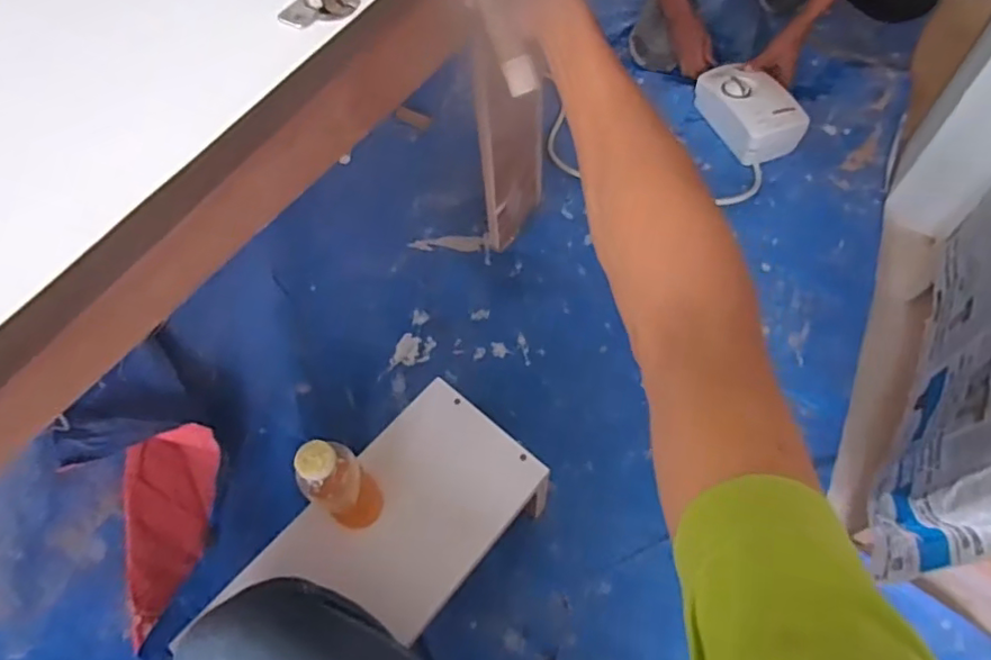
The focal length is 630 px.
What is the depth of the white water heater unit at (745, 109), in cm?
122.7
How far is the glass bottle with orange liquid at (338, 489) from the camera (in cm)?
60.4
